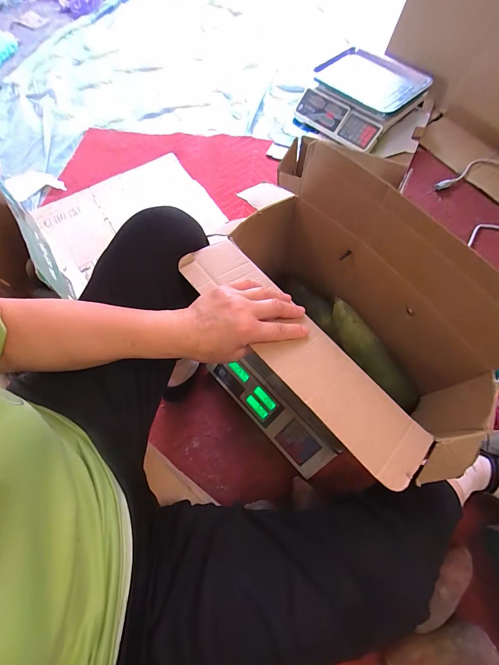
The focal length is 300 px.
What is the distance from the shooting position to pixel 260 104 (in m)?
1.131

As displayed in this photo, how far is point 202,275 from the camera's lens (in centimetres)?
37.1

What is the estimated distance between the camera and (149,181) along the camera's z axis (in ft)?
3.228

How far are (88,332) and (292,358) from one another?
214mm

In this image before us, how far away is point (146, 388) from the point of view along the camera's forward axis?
1.713 feet

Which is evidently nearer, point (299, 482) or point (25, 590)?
point (25, 590)

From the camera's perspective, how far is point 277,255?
0.530 m

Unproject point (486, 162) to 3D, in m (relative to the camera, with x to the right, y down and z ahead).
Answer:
(0.813, -0.584, 1.022)

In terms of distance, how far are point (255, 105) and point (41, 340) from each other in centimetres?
123.4

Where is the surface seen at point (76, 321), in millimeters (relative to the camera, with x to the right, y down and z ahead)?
(-174, -11, 299)

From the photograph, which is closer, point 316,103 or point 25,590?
point 25,590

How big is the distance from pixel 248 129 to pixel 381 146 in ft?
1.649

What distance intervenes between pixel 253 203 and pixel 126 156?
0.916 meters

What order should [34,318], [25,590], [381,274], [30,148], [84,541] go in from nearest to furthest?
[25,590], [84,541], [34,318], [381,274], [30,148]

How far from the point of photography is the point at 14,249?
2.174 feet

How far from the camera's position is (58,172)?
1.065 meters

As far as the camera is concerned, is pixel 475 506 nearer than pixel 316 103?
Yes

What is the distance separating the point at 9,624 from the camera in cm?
17.6

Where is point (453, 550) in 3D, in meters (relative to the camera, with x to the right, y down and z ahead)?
(0.380, 0.406, 0.555)

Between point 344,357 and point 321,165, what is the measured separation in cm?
25.2

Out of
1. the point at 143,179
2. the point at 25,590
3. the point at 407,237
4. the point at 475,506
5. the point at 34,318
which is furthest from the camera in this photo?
the point at 143,179

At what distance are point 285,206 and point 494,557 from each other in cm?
73.5

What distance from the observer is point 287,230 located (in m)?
0.490
